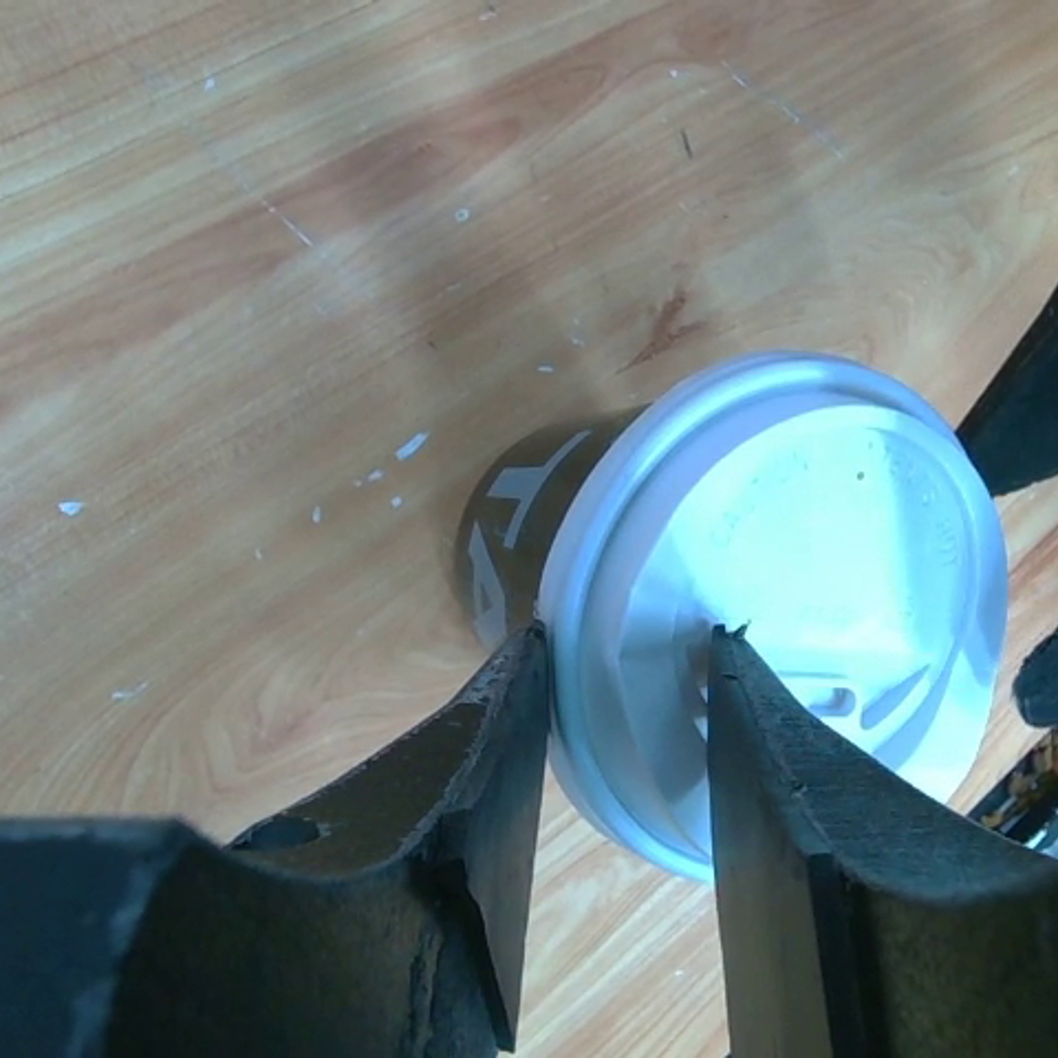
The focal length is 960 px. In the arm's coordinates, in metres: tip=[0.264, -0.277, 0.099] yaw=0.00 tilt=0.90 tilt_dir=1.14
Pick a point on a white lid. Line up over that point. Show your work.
White lid: pixel (785, 512)
Where the gripper would land: (627, 649)
Error right in the picture ≈ 0.020 m
Error up in the picture ≈ 0.022 m
Picture right, in the arm's axes = (cos(yaw), sin(yaw)) = (cos(0.00), sin(0.00)) = (1.000, 0.000)
Picture up, in the arm's axes = (-sin(yaw), cos(yaw)) = (0.000, 1.000)
Move = error right × picture right + error up × picture up = 0.020 × (1.000, 0.000) + 0.022 × (0.000, 1.000) = (0.020, 0.022) m
Goal = tip + move = (0.264, -0.277) + (0.020, 0.022) = (0.284, -0.255) m
Distance to move = √(0.020² + 0.022²) = 0.030 m
Lined up already (within 0.02 m)? 0.030 ≥ 0.02, so no
